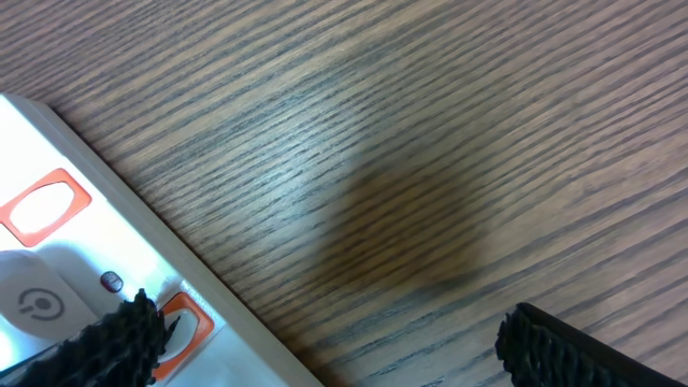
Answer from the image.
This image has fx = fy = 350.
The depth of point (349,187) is 12.1 centimetres.
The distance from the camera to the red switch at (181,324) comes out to 10.1 centimetres.
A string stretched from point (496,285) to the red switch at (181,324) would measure 10.3 centimetres.
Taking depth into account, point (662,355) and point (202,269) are 16.0 centimetres apart.
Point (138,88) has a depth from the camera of 12.3 centimetres.
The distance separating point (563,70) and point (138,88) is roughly 14.9 centimetres.
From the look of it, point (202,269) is 11.7 centimetres from the camera.
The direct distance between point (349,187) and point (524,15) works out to 8.4 centimetres.
